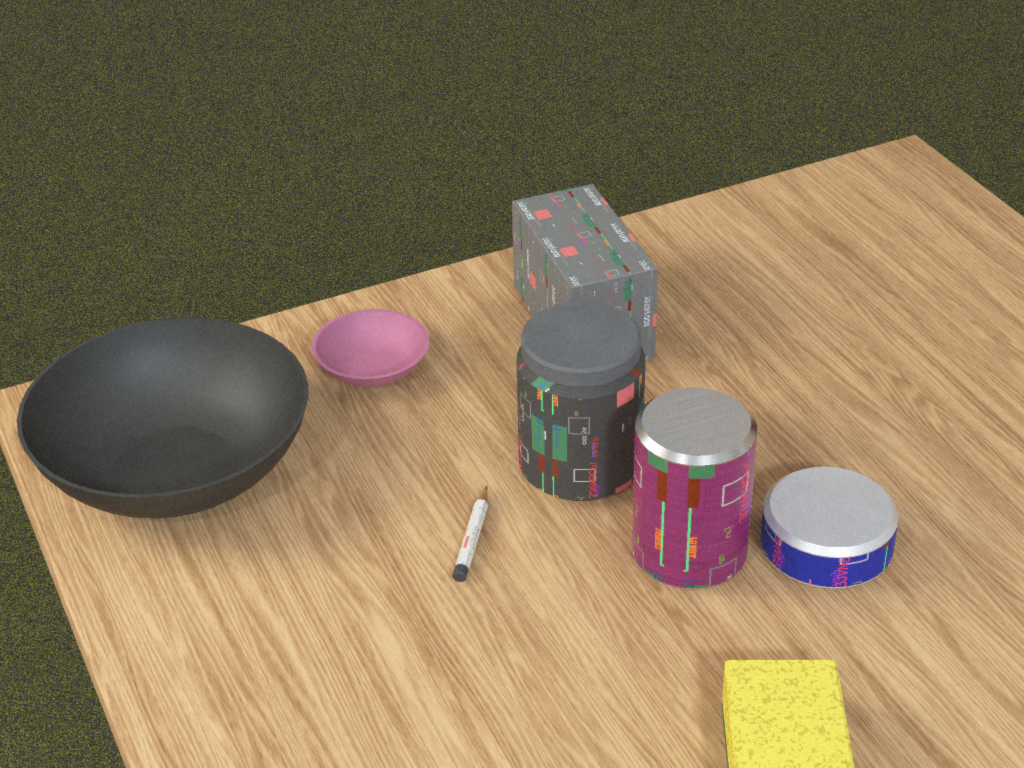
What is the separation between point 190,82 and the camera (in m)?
3.103

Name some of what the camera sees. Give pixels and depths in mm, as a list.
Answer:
- pencil (471, 538): 1161 mm
- box (582, 258): 1286 mm

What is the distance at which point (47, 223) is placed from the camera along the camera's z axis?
2.754 meters

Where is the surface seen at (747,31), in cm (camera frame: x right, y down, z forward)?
(42.1, -63.0, 321.0)

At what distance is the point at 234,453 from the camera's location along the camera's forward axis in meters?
1.241

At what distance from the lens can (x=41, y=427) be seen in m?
1.214

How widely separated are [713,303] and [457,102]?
5.637 ft

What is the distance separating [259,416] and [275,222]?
152.3 cm

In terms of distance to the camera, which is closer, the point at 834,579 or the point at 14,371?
the point at 834,579

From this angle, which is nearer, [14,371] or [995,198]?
[995,198]

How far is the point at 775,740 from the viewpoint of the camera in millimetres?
984

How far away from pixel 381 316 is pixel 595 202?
18.1 centimetres

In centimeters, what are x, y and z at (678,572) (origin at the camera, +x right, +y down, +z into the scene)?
(10.4, 11.7, 112.0)

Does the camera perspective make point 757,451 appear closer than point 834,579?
No

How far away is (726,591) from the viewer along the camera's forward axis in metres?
1.130

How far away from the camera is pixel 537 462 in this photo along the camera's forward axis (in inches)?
46.77

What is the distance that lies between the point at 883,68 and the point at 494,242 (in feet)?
2.775

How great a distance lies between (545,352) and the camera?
114.6 cm
